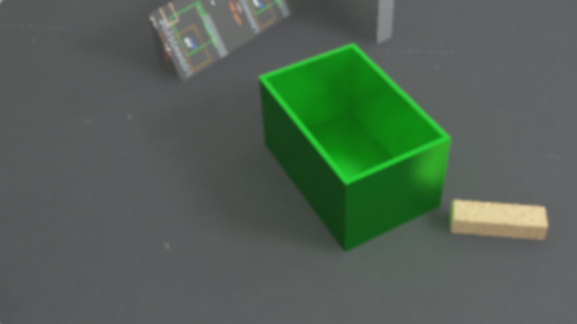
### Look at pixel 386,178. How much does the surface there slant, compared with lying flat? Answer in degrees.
90

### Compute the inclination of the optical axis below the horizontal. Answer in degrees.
46

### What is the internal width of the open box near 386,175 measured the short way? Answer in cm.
6.1

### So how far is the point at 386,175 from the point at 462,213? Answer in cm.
5.8

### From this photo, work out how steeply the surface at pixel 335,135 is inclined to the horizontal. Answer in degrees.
0

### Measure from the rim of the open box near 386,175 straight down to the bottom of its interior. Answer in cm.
5.3

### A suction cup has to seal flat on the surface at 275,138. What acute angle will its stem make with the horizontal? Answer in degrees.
0

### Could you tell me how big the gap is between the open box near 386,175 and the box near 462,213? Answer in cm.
0.7

